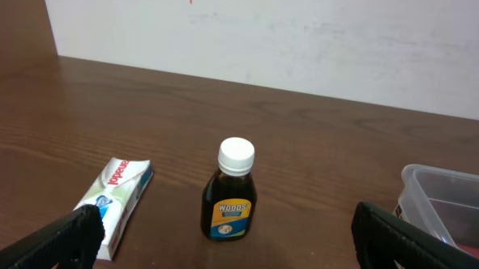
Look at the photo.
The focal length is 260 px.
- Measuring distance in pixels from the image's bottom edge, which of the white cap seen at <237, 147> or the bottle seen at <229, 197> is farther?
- The white cap
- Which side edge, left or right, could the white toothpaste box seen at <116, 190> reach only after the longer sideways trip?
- Right
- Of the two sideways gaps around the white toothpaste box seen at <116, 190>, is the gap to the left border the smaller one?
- Yes
